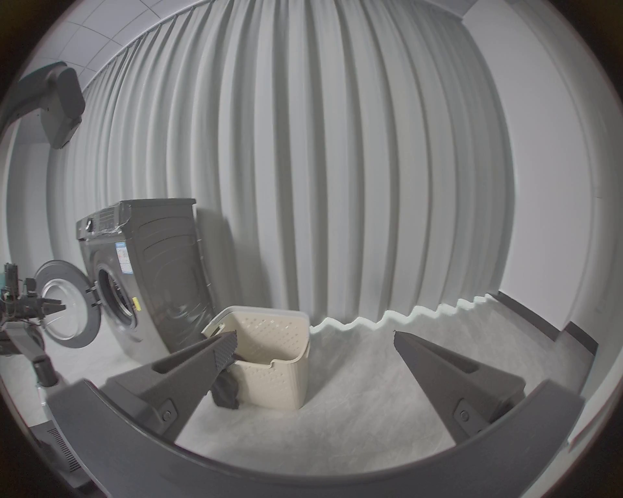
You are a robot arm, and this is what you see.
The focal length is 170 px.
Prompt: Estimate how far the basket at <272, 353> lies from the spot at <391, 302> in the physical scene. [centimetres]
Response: About 78.2 centimetres, straight-line.

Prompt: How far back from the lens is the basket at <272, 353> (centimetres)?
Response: It's about 73.5 centimetres away.

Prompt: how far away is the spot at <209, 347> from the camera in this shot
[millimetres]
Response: About 70 millimetres from the camera.

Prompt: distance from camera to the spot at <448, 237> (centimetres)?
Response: 84.7 centimetres.

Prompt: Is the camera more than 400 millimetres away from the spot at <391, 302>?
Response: Yep

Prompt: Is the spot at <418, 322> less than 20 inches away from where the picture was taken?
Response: Nope

